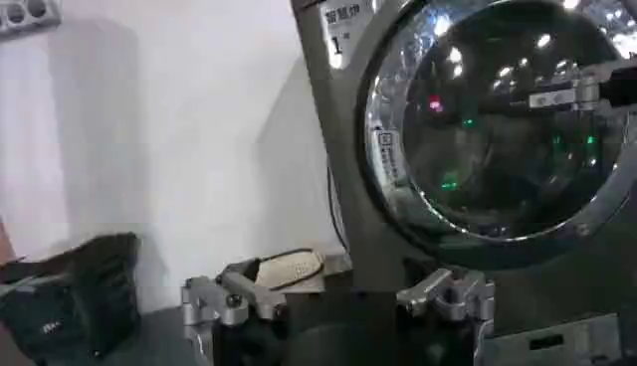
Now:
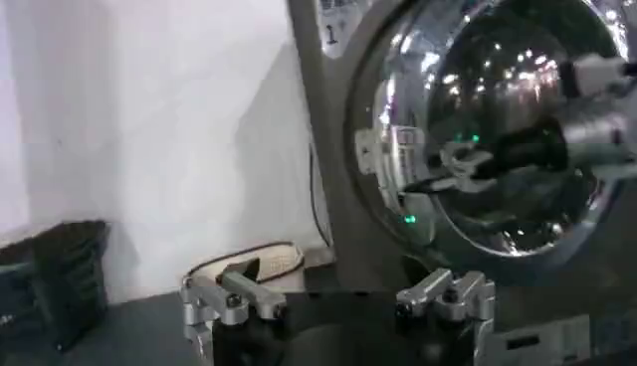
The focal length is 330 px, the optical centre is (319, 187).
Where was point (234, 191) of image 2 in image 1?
[255, 200]
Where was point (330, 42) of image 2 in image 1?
[337, 52]
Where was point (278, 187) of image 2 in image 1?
[297, 195]
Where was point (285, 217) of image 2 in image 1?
[305, 224]
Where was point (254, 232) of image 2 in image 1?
[275, 239]
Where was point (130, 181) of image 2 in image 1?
[158, 194]
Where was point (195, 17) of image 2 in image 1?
[213, 36]
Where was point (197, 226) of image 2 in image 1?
[221, 235]
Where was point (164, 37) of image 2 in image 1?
[185, 57]
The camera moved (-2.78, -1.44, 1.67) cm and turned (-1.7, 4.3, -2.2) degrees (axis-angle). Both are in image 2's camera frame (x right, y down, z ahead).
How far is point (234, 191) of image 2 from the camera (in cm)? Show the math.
Match in image 1: (255, 200)
Lens distortion: small
Without the rotation = (255, 200) rotated by (1.7, -4.3, 2.2) degrees = (229, 187)
Shift in x = 229 - 234 = -5 px, too small to triangulate
Depth ≈ 138.5 cm
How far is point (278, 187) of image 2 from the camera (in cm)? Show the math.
Match in image 1: (297, 195)
Lens distortion: small
Without the rotation = (297, 195) rotated by (1.7, -4.3, 2.2) degrees = (272, 184)
Shift in x = 272 - 278 = -6 px, too small to triangulate
Depth ≈ 139.9 cm
